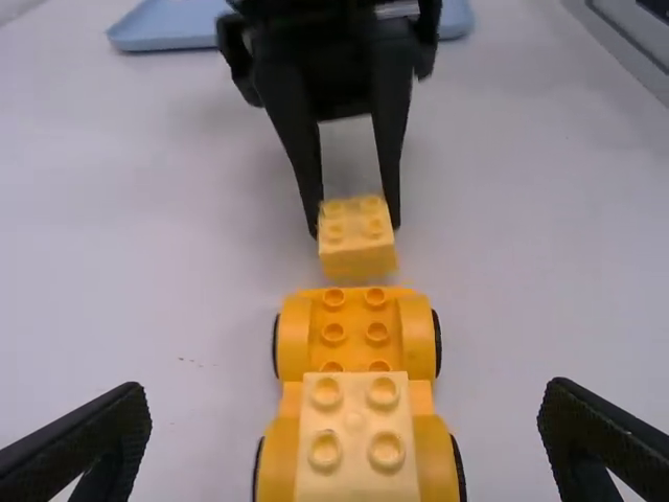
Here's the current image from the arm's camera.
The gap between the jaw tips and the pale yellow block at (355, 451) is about 2.1 centimetres.
